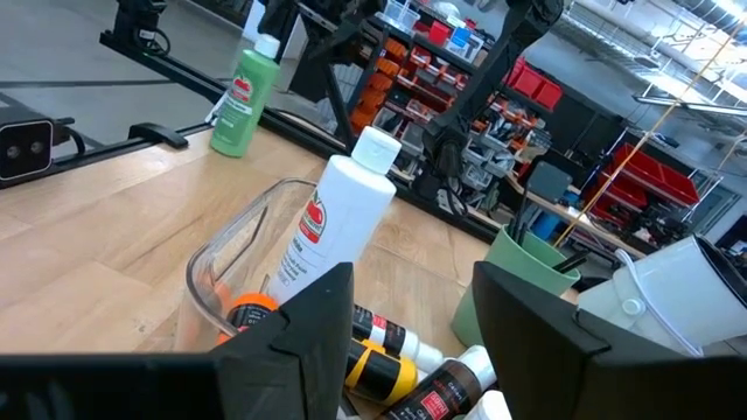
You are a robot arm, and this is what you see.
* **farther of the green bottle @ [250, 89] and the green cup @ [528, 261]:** green bottle
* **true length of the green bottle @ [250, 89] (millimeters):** 161
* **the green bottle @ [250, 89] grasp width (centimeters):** 4.6
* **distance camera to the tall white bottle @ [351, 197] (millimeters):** 248
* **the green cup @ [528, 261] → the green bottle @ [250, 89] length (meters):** 0.379
